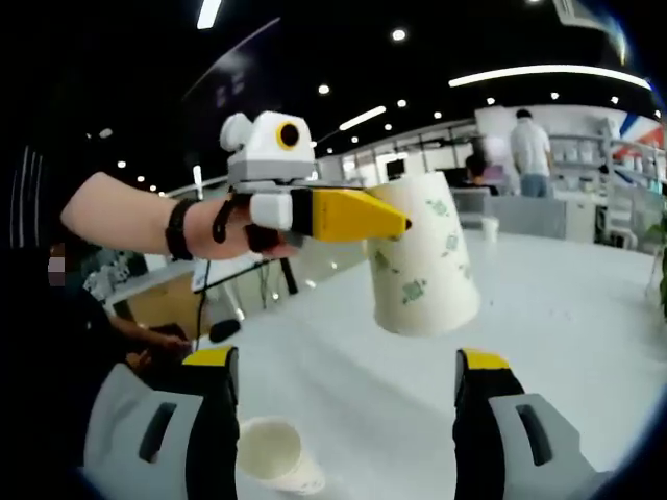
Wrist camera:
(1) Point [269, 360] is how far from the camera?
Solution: 387 millimeters
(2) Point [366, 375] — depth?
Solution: 318 millimeters
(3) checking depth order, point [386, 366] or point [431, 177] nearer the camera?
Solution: point [431, 177]
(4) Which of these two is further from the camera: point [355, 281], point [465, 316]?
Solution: point [355, 281]
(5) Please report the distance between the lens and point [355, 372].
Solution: 329 millimeters
